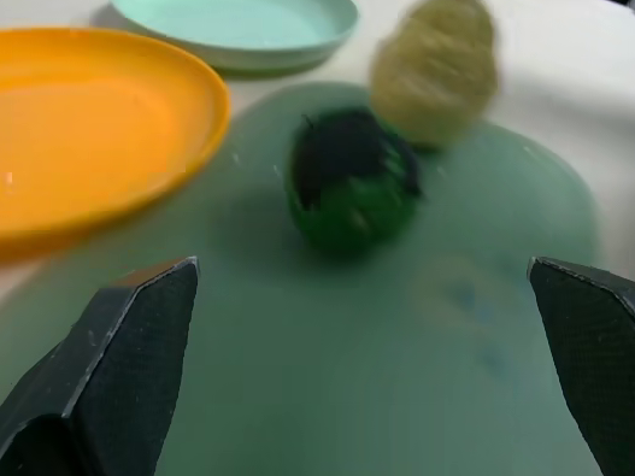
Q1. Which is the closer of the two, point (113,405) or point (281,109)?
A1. Point (113,405)

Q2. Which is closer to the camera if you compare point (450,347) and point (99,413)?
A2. Point (99,413)

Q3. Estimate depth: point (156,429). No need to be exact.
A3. Approx. 77 mm

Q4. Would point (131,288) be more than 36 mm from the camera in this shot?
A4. Yep

